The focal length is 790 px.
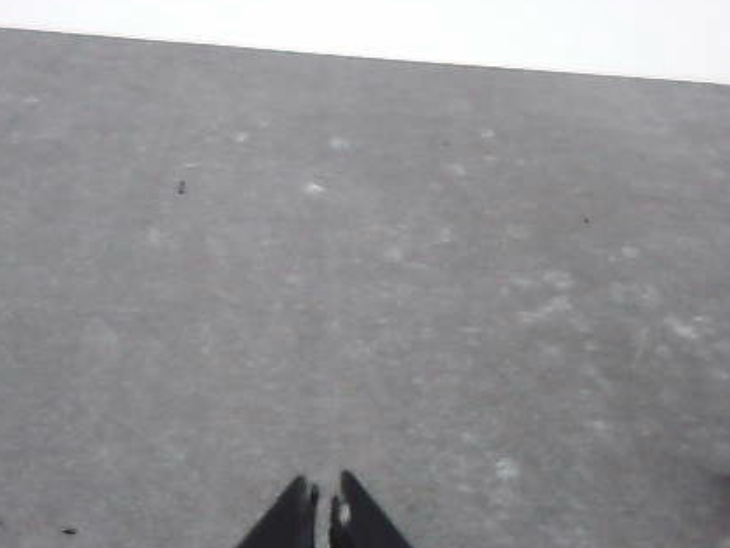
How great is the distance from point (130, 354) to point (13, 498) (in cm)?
8.3

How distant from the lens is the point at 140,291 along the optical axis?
0.362m

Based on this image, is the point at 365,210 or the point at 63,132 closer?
the point at 365,210

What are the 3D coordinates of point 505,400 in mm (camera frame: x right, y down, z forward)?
(57, 52, 327)

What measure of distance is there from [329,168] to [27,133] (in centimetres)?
19.1

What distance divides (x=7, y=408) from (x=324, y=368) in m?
0.123

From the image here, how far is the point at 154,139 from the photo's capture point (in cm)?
51.2

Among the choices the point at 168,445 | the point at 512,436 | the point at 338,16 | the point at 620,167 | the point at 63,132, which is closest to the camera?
the point at 168,445

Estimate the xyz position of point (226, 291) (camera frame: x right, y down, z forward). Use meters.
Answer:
(-0.065, 0.008, 0.371)

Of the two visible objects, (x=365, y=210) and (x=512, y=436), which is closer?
(x=512, y=436)

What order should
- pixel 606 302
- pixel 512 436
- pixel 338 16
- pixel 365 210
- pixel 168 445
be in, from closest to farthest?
pixel 168 445
pixel 512 436
pixel 606 302
pixel 365 210
pixel 338 16

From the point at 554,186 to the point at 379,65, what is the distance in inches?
9.83

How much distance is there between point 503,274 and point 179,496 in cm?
21.8

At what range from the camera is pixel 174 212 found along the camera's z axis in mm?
431

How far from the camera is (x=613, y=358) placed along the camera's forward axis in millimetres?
363

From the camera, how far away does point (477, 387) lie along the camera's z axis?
1.088ft

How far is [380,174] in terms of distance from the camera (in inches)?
19.88

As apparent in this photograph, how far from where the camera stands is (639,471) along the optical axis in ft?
0.986

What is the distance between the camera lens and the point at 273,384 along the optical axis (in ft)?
1.040

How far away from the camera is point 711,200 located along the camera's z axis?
0.525 m

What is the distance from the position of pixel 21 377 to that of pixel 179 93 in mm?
336

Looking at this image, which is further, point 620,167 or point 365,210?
point 620,167

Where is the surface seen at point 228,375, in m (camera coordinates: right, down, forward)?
(-0.055, 0.041, 0.318)
